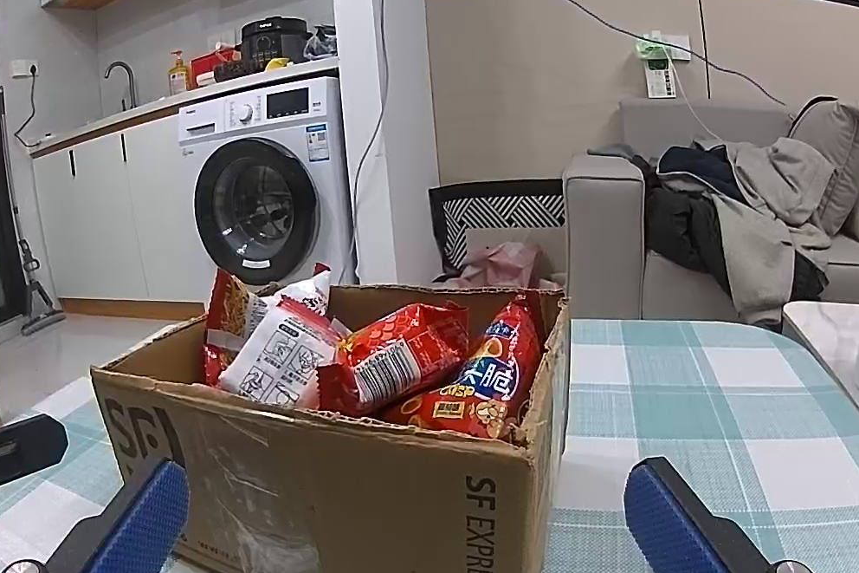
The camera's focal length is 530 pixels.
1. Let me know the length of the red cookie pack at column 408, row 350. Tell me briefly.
7.4cm, roughly.
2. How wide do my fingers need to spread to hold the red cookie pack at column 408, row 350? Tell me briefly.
3.4cm or so.
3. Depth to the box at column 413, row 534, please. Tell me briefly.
It's about 17.3cm away.
